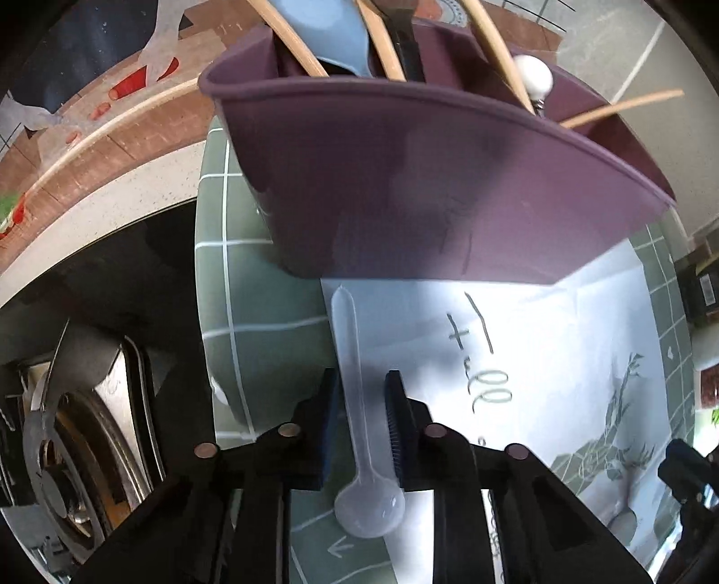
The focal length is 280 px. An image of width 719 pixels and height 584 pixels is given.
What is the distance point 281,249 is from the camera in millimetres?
114

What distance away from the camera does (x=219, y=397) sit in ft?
0.36

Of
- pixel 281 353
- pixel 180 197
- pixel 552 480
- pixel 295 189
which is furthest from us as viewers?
pixel 180 197

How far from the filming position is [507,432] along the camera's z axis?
0.411 ft

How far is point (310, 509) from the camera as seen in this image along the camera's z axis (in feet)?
0.32

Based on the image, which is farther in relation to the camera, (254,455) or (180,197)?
(180,197)

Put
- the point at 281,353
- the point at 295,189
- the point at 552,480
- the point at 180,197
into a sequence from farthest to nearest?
the point at 180,197, the point at 281,353, the point at 295,189, the point at 552,480

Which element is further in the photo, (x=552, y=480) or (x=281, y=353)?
(x=281, y=353)

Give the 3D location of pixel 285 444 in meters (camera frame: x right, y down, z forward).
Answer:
(-0.022, 0.040, 0.070)

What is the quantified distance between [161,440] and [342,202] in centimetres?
14.8

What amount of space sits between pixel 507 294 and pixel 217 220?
17.0 centimetres

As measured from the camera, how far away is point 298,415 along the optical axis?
0.09 m

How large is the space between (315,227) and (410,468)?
84mm

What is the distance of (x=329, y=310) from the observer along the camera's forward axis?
13.5 centimetres

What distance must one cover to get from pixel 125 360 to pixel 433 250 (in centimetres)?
16.9

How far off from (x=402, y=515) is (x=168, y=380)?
13.9 centimetres

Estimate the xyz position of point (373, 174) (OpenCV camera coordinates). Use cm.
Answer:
(0.3, -3.5, 6.9)

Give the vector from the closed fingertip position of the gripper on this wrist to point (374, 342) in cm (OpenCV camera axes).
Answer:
(0.7, -1.6, 0.2)

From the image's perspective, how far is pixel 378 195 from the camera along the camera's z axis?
7.8 cm

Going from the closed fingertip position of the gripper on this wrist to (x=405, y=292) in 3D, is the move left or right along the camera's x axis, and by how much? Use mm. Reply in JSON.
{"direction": "right", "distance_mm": 23}

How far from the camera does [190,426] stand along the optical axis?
112mm

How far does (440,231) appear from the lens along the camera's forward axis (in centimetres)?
9.7

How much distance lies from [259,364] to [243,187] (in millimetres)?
103

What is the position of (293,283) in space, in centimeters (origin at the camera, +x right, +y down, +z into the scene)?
(-3.3, -1.0, 13.5)

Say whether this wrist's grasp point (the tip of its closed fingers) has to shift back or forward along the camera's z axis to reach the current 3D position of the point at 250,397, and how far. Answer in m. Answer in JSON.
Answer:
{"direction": "back", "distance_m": 0.022}

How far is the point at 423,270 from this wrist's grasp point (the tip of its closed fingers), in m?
0.06

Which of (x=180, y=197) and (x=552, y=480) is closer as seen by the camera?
(x=552, y=480)
